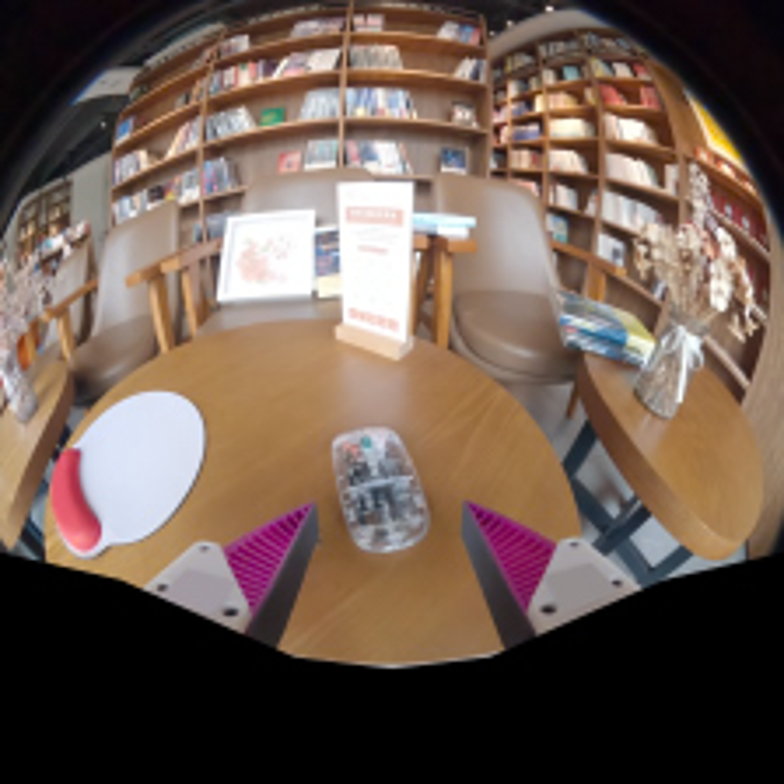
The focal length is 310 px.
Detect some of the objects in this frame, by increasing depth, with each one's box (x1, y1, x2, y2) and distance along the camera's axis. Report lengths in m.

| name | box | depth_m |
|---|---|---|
| transparent computer mouse | [332, 427, 430, 553] | 0.209 |
| menu sign stand | [336, 182, 413, 360] | 0.316 |
| book | [556, 290, 654, 360] | 0.450 |
| white framed picture | [217, 210, 315, 301] | 0.808 |
| brown leather chair | [164, 168, 374, 336] | 0.814 |
| book | [315, 228, 343, 298] | 0.835 |
| brown leather chair | [434, 175, 578, 385] | 0.875 |
| book | [304, 140, 340, 172] | 1.327 |
| book | [276, 150, 301, 175] | 1.469 |
| book | [441, 147, 469, 175] | 1.494 |

